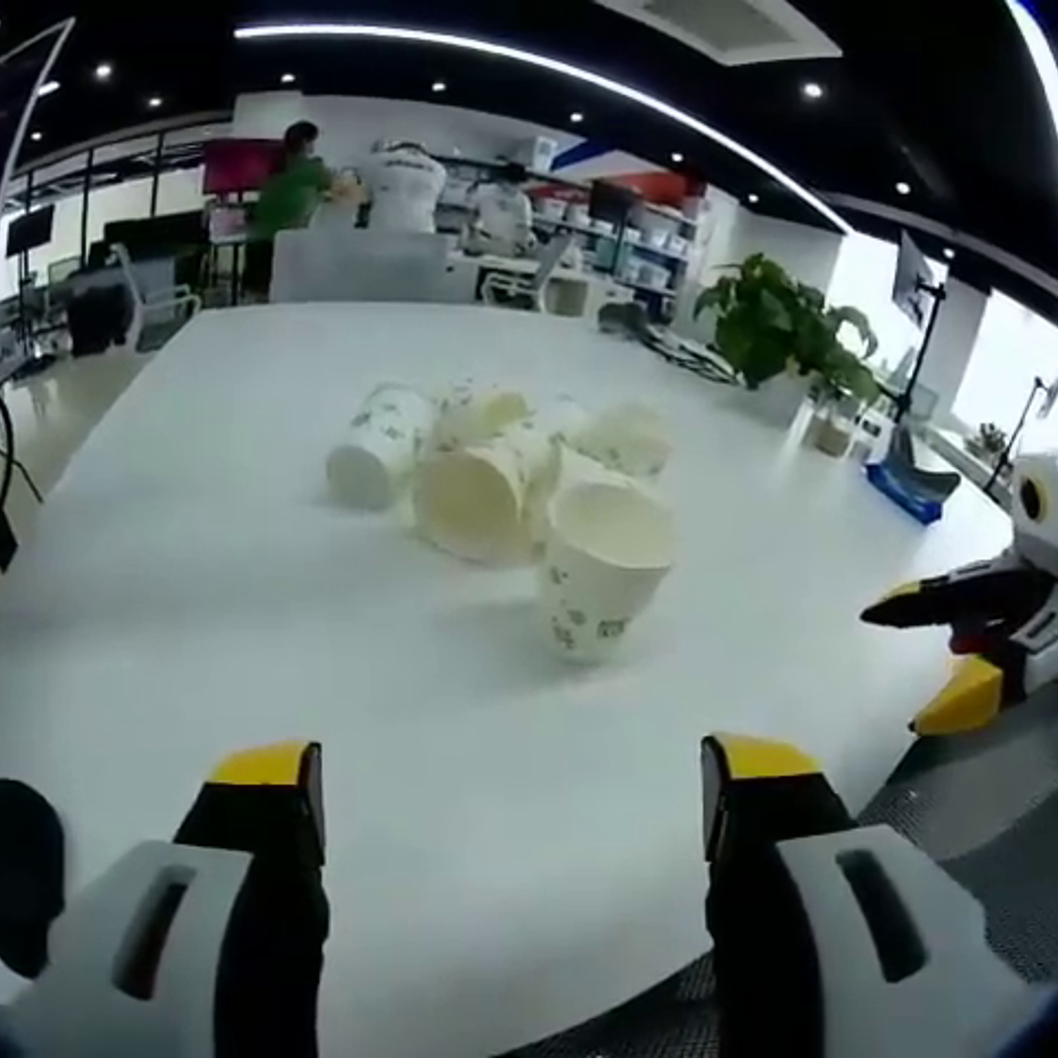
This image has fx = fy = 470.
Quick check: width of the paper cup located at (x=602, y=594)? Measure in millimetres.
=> 57 mm
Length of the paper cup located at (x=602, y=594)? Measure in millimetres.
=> 98 mm
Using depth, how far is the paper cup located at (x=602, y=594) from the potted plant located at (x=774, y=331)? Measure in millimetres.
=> 735 mm
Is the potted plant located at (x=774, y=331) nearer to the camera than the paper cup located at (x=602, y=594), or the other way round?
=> the paper cup
